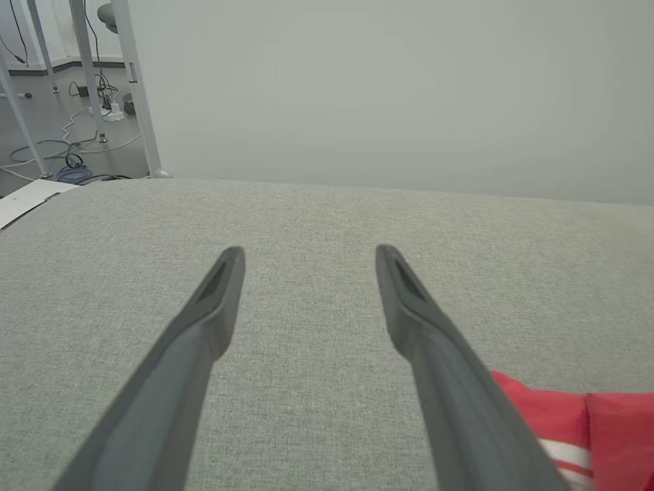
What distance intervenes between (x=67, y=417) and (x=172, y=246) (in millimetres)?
161

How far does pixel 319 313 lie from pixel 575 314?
0.680ft

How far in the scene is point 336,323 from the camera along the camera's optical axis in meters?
0.251

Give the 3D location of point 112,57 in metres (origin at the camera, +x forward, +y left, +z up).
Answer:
(2.176, 1.539, 1.356)

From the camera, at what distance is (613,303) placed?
29.5cm

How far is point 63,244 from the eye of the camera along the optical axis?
0.302 meters

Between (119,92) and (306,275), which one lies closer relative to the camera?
(306,275)

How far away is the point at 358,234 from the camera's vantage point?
1.122ft

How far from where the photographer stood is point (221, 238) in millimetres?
318

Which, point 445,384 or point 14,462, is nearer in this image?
point 445,384

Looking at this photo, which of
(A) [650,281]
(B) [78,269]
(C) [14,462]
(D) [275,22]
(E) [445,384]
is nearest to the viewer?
(E) [445,384]

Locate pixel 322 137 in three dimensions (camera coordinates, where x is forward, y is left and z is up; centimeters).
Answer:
(62.8, 0.9, 20.7)

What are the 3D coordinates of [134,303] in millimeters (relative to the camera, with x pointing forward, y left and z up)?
(249, 151, -45)

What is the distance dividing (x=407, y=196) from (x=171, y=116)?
0.476 meters

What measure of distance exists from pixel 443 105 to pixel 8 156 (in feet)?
5.418

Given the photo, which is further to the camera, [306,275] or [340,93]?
[340,93]

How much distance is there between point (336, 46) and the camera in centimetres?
53.0

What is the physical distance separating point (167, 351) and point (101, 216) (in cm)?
35.8

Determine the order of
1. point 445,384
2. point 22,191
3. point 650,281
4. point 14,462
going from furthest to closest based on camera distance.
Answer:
point 22,191, point 650,281, point 14,462, point 445,384

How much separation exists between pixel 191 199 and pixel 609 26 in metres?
0.670

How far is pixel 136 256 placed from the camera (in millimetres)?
292

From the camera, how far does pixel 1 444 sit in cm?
16.5

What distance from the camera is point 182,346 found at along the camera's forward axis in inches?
2.68
